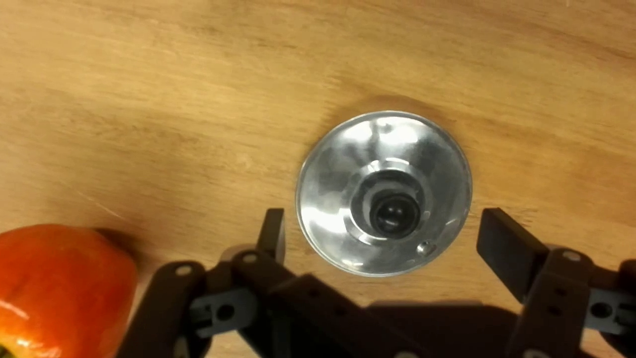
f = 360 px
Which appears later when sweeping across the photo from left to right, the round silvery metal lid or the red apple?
the round silvery metal lid
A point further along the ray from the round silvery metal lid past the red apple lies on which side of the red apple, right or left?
left
